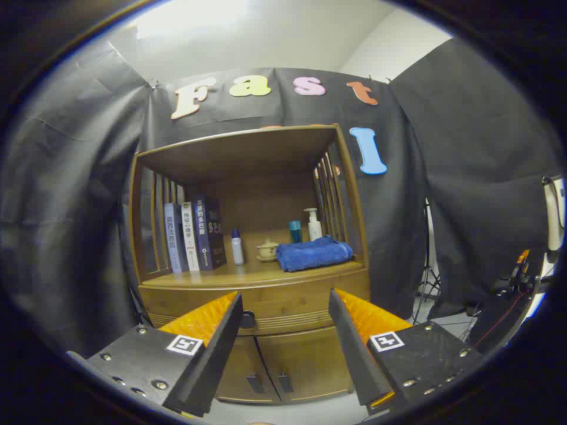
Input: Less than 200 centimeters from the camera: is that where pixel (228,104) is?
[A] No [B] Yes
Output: B
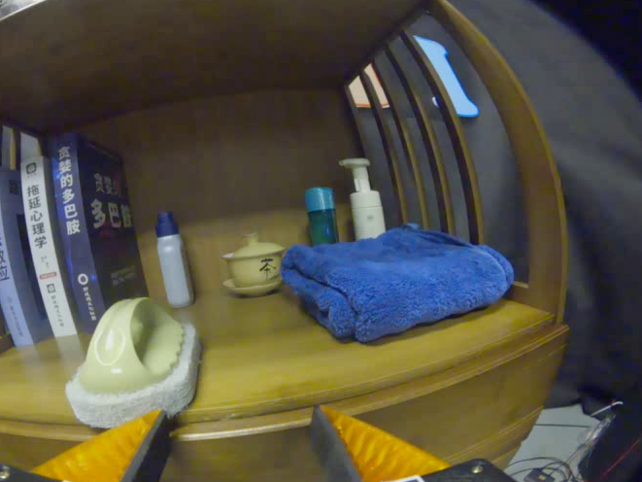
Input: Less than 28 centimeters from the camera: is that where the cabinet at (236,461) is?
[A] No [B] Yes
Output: B
